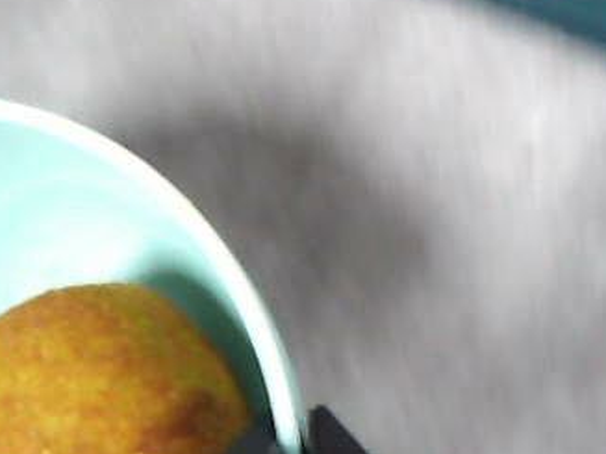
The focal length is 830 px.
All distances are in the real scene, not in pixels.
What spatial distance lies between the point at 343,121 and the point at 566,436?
3.01 inches

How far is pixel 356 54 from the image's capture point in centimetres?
17.7

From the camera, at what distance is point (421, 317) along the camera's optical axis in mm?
167

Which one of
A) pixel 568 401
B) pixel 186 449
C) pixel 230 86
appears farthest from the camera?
pixel 230 86

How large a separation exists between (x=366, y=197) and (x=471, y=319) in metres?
0.033

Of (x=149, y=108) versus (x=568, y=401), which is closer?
(x=568, y=401)

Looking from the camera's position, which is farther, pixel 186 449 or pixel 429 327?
pixel 429 327

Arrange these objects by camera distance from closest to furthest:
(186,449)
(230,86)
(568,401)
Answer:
(186,449), (568,401), (230,86)

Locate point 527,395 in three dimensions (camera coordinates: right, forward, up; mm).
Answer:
(43, 161, -32)

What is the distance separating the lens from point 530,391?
161mm

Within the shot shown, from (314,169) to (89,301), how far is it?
2.43 inches

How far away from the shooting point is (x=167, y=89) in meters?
0.186

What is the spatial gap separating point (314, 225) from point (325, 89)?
0.029 meters

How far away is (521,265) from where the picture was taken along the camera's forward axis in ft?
0.540

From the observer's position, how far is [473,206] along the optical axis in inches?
6.61

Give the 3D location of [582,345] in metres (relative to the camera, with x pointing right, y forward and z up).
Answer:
(0.053, 0.160, -0.023)

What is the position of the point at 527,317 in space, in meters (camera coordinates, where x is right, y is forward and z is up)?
(0.044, 0.163, -0.018)

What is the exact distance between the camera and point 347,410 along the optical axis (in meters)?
0.168

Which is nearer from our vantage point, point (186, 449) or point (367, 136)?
point (186, 449)

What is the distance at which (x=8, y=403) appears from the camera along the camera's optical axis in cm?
12.4

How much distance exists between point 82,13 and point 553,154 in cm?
11.0

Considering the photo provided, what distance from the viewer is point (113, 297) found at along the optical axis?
0.441 feet
